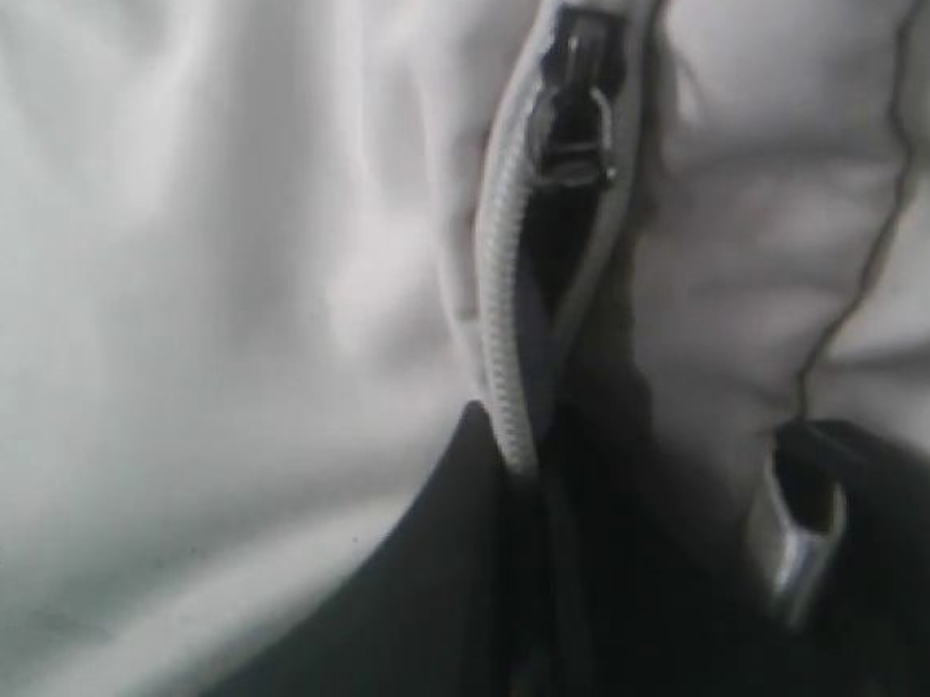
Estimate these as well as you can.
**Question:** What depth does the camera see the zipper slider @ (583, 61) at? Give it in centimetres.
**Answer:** It's 9.9 centimetres away.

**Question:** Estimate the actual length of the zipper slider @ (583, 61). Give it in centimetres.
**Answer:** Best guess, 2.2 centimetres.

